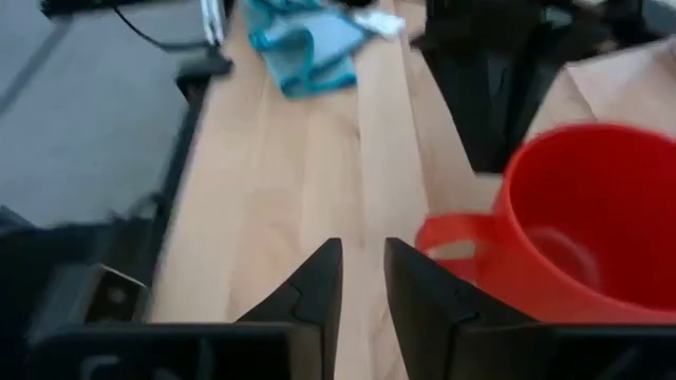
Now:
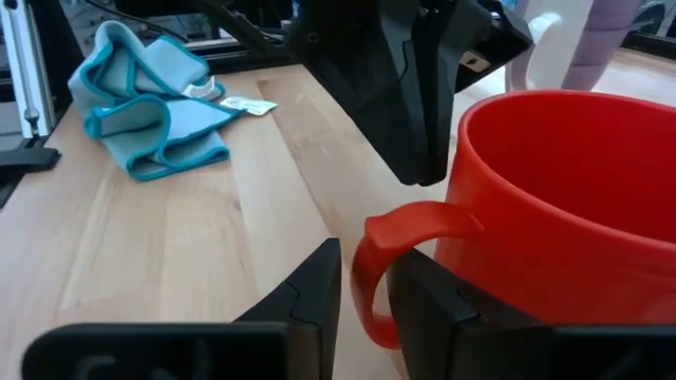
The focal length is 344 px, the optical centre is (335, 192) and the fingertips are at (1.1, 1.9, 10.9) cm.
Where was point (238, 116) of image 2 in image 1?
[369, 38]
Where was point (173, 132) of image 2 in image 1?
[316, 58]
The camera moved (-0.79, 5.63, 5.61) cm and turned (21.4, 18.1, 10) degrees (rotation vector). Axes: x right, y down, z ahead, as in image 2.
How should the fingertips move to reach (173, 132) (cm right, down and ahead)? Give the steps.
Match in image 1: (316, 58)
Lens distortion: small
Without the rotation = (316, 58) rotated by (-21.4, -18.1, -10) degrees = (193, 203)
Shift in y = 203 - 132 = 71 px
Pixels from centre = 203 - 192 = 11 px
Depth = (focal length × move down - pixels from centre × move ahead) / shift = (344 × 5.63 - 11 × 5.61) / 71 = (1936.72 - 61.71) / 71 = 1875.01 / 71 = 26.4 cm
Right of the camera = (x - centre x) × depth / focal length = (173 - 335) × 26.4 / 344 = -12.4 cm
Down from the camera = (y - centre y) × depth / focal length = (132 - 192) × 26.4 / 344 = -4.6 cm
From the fingertips = (right, down, depth) - fingertips = (-12.4, -4.6, 26.4) - (1.1, 1.9, 10.9) = (-13.5, -6.5, 15.5) cm
Is that point where the fingertips would close? no
